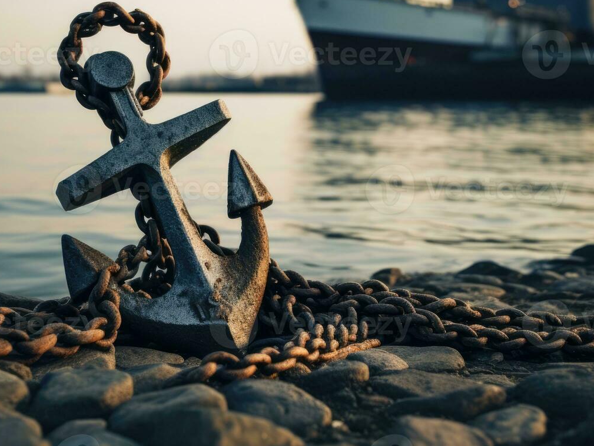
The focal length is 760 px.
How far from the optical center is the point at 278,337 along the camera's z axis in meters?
2.76

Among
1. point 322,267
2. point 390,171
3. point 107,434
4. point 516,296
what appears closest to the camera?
point 107,434

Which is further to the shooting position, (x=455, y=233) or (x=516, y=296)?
(x=455, y=233)

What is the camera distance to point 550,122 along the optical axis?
25.2 meters

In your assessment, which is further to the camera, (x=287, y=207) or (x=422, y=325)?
(x=287, y=207)

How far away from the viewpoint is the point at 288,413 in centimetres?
199

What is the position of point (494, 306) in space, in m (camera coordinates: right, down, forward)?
(1.00, 0.42, 3.90)

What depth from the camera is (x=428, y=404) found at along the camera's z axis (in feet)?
6.90

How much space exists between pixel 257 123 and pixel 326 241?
22213mm

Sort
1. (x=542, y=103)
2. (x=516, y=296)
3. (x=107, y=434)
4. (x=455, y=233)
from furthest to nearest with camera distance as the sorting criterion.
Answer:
(x=542, y=103) > (x=455, y=233) > (x=516, y=296) > (x=107, y=434)

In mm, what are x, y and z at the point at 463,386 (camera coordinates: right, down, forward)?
(484, 477, 2238)

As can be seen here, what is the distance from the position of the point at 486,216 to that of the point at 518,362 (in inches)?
222

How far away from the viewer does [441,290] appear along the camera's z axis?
4541 mm

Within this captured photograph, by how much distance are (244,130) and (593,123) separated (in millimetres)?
11147

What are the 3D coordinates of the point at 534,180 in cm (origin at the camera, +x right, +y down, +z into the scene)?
(351, -63, 1130)

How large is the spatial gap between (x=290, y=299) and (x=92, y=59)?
115 centimetres

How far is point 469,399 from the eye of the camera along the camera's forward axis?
2.10 metres

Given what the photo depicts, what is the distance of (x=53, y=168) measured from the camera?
11372 mm

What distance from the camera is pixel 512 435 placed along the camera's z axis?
1919 mm

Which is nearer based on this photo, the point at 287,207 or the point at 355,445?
the point at 355,445

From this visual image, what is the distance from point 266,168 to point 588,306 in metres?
8.66

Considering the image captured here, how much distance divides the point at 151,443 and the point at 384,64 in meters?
38.7

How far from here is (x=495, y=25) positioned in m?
43.2
